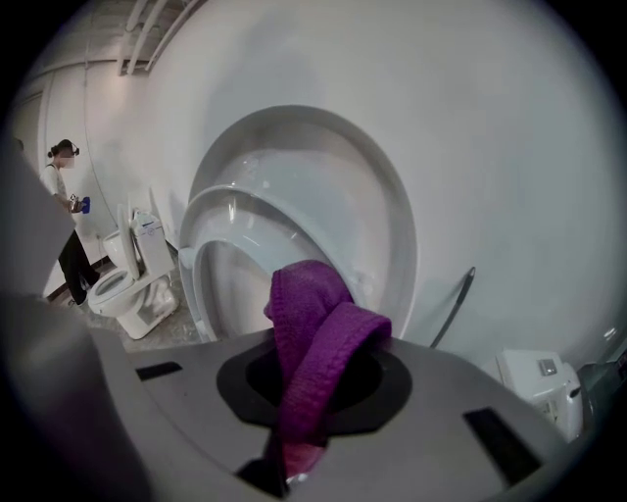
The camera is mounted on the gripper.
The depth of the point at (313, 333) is 8.3 centimetres.
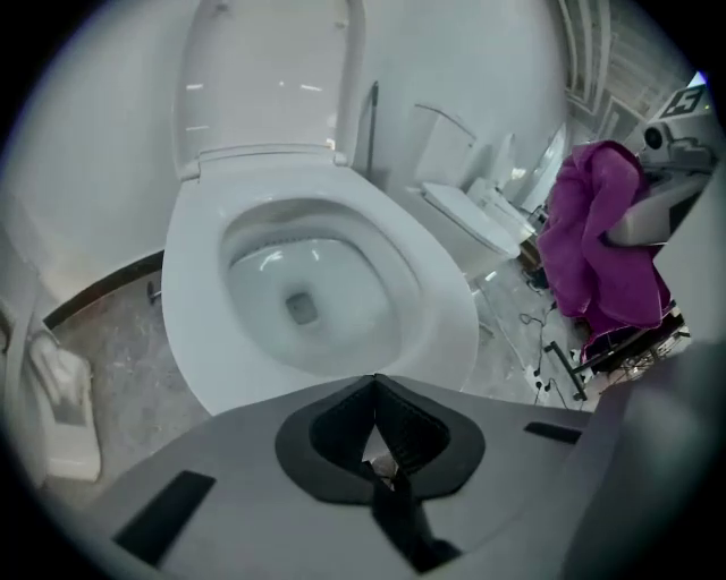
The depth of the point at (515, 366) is 75.3 centimetres.
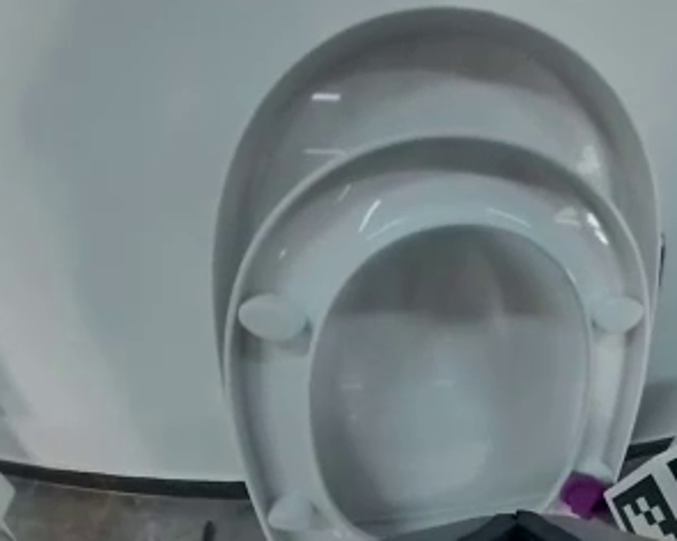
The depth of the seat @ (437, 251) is 27.5 centimetres.
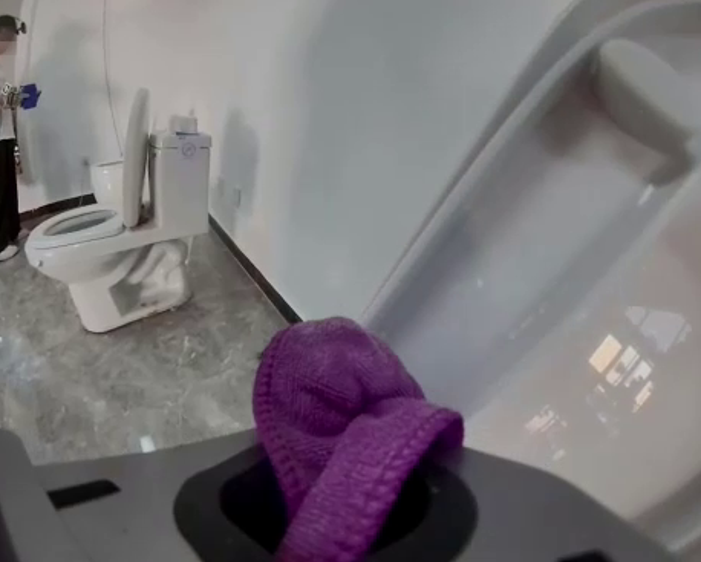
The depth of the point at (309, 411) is 7.9 centimetres.
